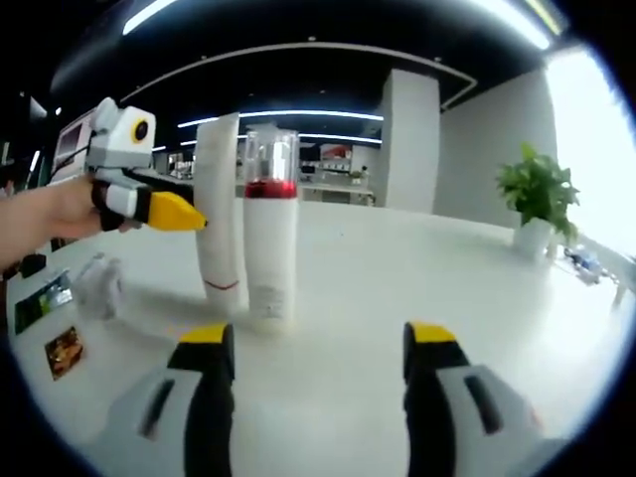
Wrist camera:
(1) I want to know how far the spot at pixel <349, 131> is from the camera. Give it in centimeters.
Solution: 451.9 centimeters.
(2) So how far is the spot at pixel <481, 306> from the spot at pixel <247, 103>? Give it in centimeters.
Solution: 491.5 centimeters.
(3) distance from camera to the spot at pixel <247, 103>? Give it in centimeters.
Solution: 371.6 centimeters.
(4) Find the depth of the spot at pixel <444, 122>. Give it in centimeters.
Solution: 290.8 centimeters.
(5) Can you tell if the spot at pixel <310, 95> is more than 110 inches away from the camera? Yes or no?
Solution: Yes.
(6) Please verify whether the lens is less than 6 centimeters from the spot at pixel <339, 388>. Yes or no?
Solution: No.
